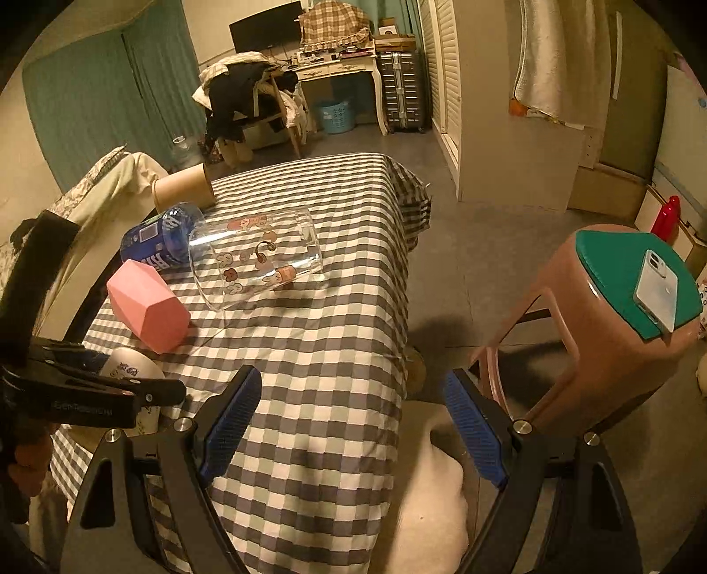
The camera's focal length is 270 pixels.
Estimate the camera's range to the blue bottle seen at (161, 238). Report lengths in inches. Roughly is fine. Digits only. 9
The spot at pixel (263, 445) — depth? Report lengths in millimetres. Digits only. 137
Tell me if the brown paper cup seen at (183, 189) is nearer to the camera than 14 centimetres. No
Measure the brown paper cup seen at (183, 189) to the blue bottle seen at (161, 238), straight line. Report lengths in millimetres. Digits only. 133
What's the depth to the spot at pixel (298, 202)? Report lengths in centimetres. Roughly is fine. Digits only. 32
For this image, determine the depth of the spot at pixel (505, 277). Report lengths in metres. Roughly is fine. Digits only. 0.82
